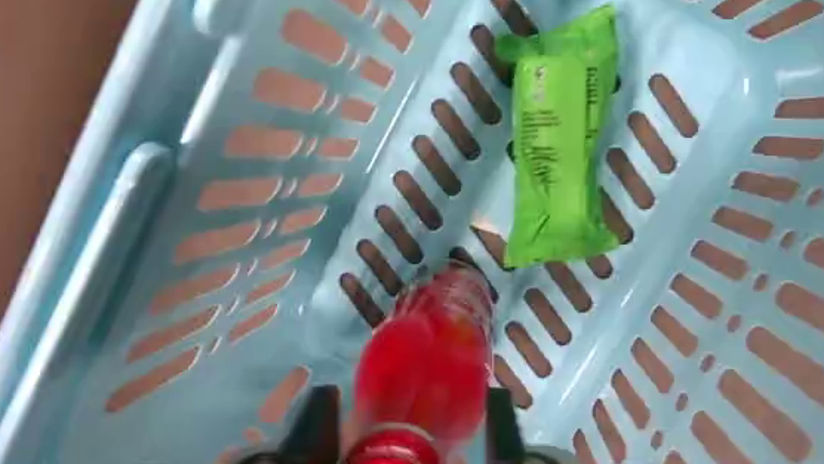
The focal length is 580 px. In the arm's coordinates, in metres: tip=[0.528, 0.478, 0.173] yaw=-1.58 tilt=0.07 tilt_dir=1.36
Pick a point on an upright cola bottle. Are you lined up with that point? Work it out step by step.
Upright cola bottle: at (414, 378)
Where the gripper would land: (413, 412)
Gap right in the picture ≈ -0.001 m
Gap up in the picture ≈ 0.005 m
Picture right, in the arm's axes = (cos(yaw), sin(yaw)) = (cos(-1.58), sin(-1.58)) = (-0.009, -1.000)
Picture up, in the arm's axes = (-sin(yaw), cos(yaw)) = (1.000, -0.009)
Move = gap right × picture right + gap up × picture up = -0.001 × (-0.009, -1.000) + 0.005 × (1.000, -0.009) = (0.005, 0.001) m
New position = tip + move = (0.528, 0.478) + (0.005, 0.001) = (0.533, 0.479) m
Distance to move = √(0.005² + 0.001²) = 0.005 m
Lined up (within 0.02 m)? 0.005 < 0.02, so yes
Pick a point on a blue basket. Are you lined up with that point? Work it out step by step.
Blue basket: at (126, 240)
Where the gripper would land: (413, 412)
Gap right in the picture ≈ -0.075 m
Gap up in the picture ≈ 0.048 m
Picture right, in the arm's axes = (cos(yaw), sin(yaw)) = (cos(-1.58), sin(-1.58)) = (-0.009, -1.000)
Picture up, in the arm's axes = (-sin(yaw), cos(yaw)) = (1.000, -0.009)
Move = gap right × picture right + gap up × picture up = -0.075 × (-0.009, -1.000) + 0.048 × (1.000, -0.009) = (0.049, 0.075) m
New position = tip + move = (0.528, 0.478) + (0.049, 0.075) = (0.577, 0.553) m
Distance to move = √(0.049² + 0.075²) = 0.090 m
Lined up (within 0.02 m)? 0.090 ≥ 0.02, so no
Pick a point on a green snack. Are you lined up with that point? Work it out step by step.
Green snack: at (559, 157)
Where the gripper would land: (413, 412)
Gap right in the picture ≈ 0.052 m
Gap up in the picture ≈ 0.067 m
Picture right, in the arm's axes = (cos(yaw), sin(yaw)) = (cos(-1.58), sin(-1.58)) = (-0.009, -1.000)
Picture up, in the arm's axes = (-sin(yaw), cos(yaw)) = (1.000, -0.009)
Move = gap right × picture right + gap up × picture up = 0.052 × (-0.009, -1.000) + 0.067 × (1.000, -0.009) = (0.067, -0.053) m
New position = tip + move = (0.528, 0.478) + (0.067, -0.053) = (0.595, 0.425) m
Distance to move = √(0.067² + (-0.053)²) = 0.085 m
Lined up (within 0.02 m)? 0.085 ≥ 0.02, so no
